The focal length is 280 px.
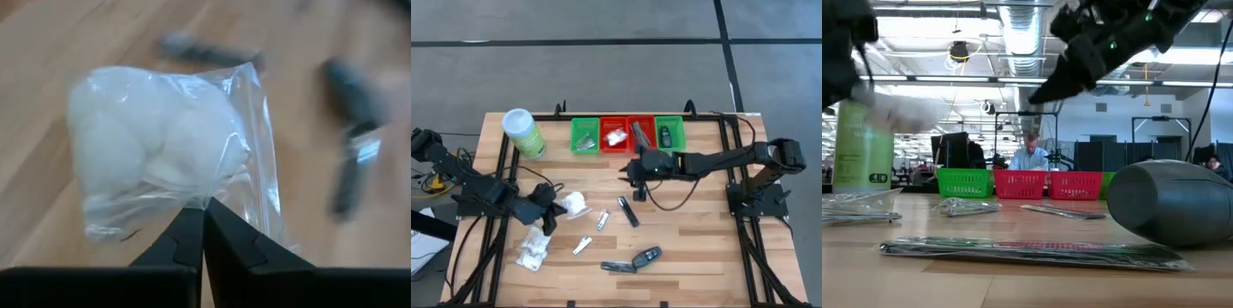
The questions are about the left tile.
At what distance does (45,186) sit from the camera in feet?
0.619

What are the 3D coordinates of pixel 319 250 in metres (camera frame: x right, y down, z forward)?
(0.104, 0.089, 0.263)

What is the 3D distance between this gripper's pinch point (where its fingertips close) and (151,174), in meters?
0.030

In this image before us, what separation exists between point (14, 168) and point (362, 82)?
14.44 inches

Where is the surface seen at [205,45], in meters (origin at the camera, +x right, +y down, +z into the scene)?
(0.000, -0.124, 0.316)

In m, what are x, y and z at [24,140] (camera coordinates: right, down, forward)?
(-0.135, -0.010, 0.195)

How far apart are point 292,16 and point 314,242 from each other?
0.320 meters

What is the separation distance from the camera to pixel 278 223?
25.6 cm

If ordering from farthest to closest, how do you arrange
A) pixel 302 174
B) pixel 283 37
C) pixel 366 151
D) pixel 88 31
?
pixel 283 37 → pixel 366 151 → pixel 302 174 → pixel 88 31

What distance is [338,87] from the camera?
346mm

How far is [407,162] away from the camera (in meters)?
0.375

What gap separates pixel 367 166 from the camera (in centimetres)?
34.0

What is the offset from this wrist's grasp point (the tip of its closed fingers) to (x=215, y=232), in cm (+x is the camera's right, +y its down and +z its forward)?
(0.3, 0.3, -2.9)

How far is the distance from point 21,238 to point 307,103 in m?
0.322

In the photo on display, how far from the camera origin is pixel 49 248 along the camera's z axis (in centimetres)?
17.4

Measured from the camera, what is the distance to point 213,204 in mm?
96

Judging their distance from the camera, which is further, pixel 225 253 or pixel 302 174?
pixel 302 174

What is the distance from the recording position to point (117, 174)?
0.119 metres

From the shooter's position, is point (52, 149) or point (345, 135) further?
point (345, 135)

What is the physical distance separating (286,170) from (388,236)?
132 mm

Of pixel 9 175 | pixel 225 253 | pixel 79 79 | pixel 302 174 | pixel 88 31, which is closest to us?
pixel 225 253

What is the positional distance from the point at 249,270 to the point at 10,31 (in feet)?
0.909

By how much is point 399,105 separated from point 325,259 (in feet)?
0.950

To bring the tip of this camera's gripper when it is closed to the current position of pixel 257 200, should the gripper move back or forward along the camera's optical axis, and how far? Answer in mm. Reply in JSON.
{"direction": "forward", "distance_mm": 146}

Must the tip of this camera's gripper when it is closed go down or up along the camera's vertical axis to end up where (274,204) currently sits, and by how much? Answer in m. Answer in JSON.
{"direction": "down", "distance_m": 0.027}

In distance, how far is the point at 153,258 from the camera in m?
0.059
